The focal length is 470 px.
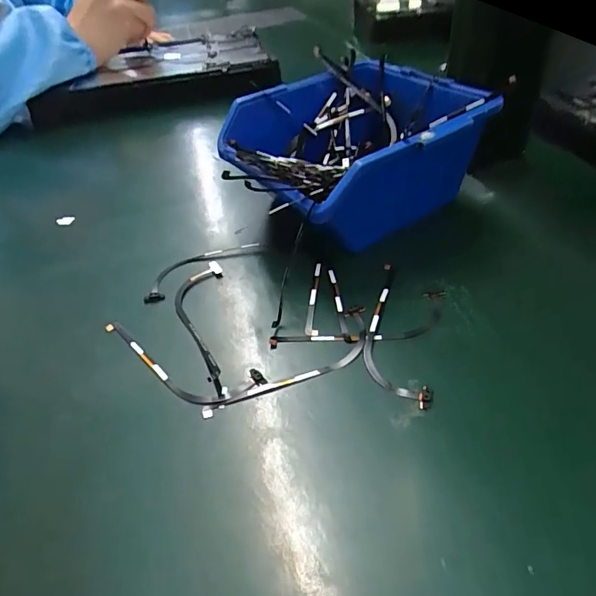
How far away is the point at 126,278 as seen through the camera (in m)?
0.259

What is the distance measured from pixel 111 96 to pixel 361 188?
0.341 m

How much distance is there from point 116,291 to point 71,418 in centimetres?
7.5

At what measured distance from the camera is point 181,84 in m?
0.461

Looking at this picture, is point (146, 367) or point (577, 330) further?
point (577, 330)

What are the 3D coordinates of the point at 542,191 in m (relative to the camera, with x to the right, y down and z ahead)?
(0.156, -0.068, 0.300)

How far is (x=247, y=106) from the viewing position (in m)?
0.282

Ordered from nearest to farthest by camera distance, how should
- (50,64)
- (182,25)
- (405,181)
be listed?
(405,181) → (50,64) → (182,25)

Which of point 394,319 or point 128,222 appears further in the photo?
point 128,222

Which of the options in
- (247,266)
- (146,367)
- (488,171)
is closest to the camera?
(146,367)

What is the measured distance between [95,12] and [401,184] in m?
0.482

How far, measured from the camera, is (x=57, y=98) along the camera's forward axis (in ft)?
1.463

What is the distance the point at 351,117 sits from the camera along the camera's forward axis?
30.1cm

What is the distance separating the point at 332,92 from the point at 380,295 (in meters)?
0.152

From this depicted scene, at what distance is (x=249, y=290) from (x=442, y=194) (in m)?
0.122

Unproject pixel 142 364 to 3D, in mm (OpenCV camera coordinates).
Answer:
(-70, 30, 211)

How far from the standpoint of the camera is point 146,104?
18.51 inches

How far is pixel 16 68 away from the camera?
1.397ft

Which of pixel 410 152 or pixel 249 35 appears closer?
pixel 410 152

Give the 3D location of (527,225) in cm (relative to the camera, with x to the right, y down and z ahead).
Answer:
(14.2, -4.5, 29.1)

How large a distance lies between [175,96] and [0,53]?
154 mm

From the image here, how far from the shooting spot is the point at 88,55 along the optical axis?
1.546ft

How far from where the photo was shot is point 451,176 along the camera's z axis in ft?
0.847
